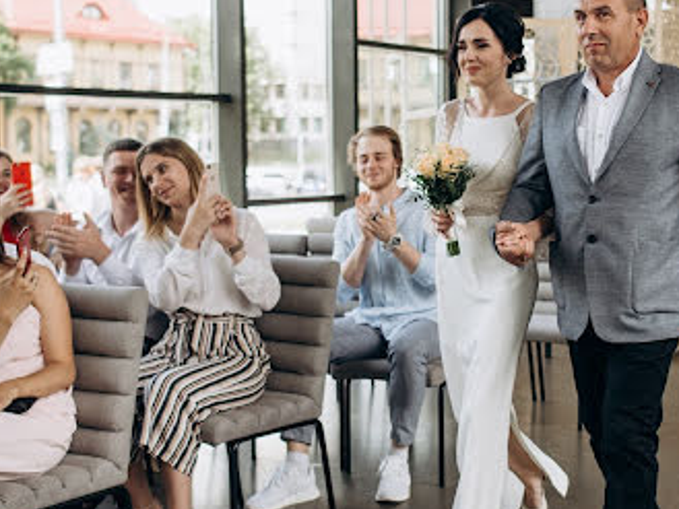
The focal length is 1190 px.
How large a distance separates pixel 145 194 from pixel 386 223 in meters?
0.86

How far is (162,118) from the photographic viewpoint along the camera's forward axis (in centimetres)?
834

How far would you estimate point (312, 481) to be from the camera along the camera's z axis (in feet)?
15.1

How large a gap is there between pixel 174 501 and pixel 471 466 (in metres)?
0.98

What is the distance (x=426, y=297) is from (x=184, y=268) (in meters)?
1.31

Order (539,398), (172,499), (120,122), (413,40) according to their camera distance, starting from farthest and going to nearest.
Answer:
1. (413,40)
2. (120,122)
3. (539,398)
4. (172,499)

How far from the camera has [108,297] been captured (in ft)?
11.1

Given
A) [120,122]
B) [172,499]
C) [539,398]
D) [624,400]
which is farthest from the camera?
[120,122]

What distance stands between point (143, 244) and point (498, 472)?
1.54 m

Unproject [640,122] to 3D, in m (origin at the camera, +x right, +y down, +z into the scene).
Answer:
(0.80, -0.35, 3.14)

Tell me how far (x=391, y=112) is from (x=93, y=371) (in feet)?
23.5

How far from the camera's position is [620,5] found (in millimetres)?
3159

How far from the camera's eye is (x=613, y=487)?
3.20 meters

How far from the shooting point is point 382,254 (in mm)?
4999

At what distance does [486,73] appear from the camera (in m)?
3.58

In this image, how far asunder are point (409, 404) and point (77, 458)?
1651 mm

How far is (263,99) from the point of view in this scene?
9082 millimetres

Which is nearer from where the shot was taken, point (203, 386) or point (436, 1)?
point (203, 386)

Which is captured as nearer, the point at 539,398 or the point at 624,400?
the point at 624,400

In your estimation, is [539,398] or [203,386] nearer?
[203,386]

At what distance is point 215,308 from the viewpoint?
13.4 feet

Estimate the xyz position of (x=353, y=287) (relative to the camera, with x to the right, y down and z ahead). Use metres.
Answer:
(0.06, 0.14, 4.96)

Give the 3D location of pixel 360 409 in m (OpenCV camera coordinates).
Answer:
(0.11, 0.82, 6.28)
